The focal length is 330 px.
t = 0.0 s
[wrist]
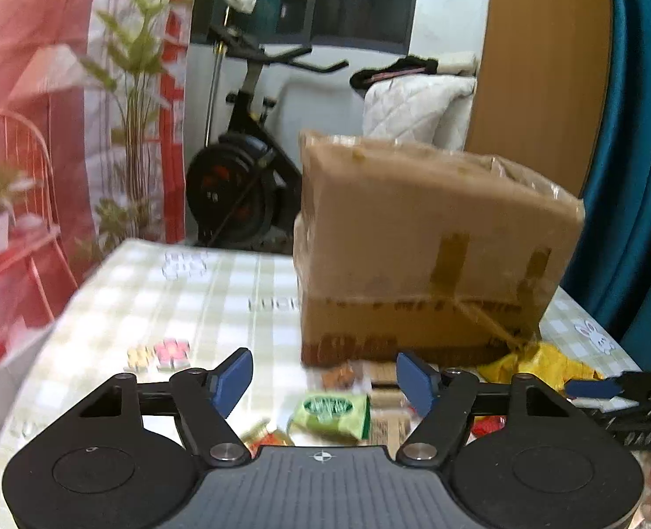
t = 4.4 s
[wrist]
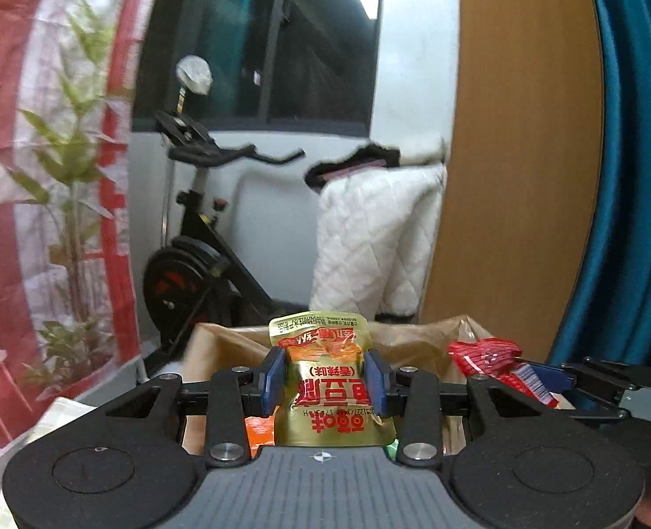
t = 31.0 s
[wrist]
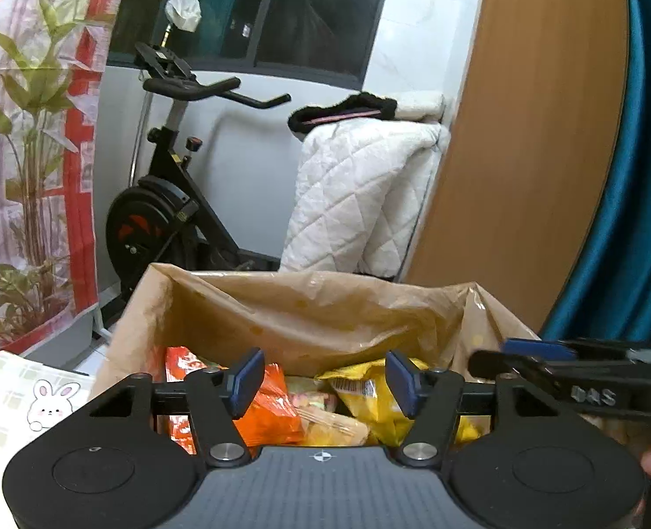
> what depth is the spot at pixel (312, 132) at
0.803 m
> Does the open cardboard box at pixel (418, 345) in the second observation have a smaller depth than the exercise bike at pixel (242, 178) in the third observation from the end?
yes
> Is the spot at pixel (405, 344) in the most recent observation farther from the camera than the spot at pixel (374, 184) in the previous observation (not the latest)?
no
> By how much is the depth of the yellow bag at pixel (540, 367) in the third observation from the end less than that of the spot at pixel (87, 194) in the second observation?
0.445 m
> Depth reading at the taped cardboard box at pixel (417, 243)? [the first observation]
0.266 m
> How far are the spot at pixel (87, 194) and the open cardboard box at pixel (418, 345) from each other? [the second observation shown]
0.903 m
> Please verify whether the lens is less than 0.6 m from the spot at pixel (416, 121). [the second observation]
no
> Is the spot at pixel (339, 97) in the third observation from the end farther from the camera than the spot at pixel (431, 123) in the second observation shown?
yes
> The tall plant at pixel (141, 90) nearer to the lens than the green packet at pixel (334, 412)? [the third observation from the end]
no
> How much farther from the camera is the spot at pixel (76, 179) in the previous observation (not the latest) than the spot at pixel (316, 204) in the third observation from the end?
0.416 m
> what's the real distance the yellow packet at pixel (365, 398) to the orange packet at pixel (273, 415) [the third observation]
0.091 m
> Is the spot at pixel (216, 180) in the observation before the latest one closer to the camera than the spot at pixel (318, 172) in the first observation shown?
no
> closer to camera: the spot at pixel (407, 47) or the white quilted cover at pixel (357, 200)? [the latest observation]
the white quilted cover at pixel (357, 200)
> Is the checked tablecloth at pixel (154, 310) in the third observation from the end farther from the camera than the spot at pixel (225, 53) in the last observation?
no
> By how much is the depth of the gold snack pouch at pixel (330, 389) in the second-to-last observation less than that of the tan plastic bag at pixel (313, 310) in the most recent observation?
0.152 m
